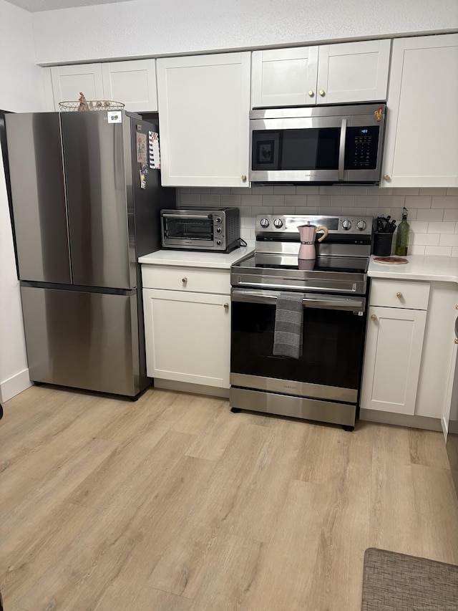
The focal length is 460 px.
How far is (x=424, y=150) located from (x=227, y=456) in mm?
2012

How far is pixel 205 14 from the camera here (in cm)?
270

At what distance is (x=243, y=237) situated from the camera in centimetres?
332

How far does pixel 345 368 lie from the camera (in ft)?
8.46

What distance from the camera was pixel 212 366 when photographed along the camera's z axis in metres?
2.93

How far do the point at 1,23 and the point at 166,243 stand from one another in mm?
1633

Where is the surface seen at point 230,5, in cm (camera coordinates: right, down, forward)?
(1, -173, 264)

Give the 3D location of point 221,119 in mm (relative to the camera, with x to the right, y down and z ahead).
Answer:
(-47, -1154, 2838)

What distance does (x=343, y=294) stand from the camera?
2488 mm

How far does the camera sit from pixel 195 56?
279 cm

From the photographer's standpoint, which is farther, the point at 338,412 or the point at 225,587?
the point at 338,412

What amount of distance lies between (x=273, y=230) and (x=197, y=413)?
130 centimetres

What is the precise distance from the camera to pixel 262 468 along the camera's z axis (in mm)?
2328

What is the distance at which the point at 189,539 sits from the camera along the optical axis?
188 centimetres

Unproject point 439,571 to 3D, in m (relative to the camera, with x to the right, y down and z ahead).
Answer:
(0.79, 1.00, 1.72)

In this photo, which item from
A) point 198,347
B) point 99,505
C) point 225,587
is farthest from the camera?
point 198,347

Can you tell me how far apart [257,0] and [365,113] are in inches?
35.2

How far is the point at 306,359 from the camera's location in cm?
263

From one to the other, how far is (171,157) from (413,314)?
179cm

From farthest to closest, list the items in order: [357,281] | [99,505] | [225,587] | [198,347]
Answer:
[198,347] > [357,281] > [99,505] > [225,587]

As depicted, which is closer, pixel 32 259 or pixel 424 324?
pixel 424 324

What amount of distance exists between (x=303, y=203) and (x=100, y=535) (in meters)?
2.31
